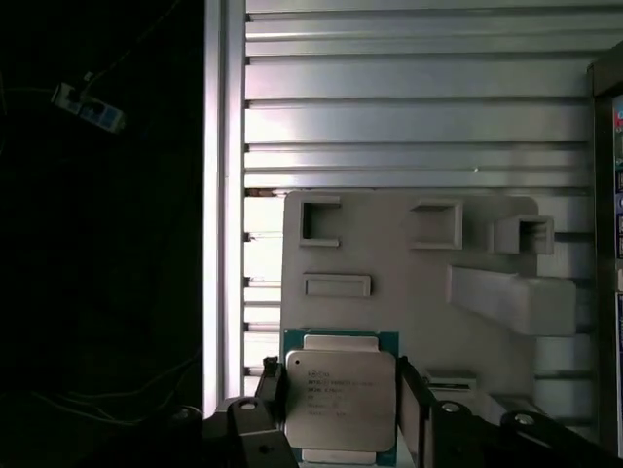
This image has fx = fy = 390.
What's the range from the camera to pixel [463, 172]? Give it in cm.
About 33.6cm
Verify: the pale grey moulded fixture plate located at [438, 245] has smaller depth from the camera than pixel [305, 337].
No
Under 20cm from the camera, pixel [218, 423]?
Yes
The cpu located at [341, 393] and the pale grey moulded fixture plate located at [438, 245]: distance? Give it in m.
About 0.179m
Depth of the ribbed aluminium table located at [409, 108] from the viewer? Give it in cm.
About 33.8cm
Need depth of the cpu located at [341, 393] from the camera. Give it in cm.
About 14.6cm
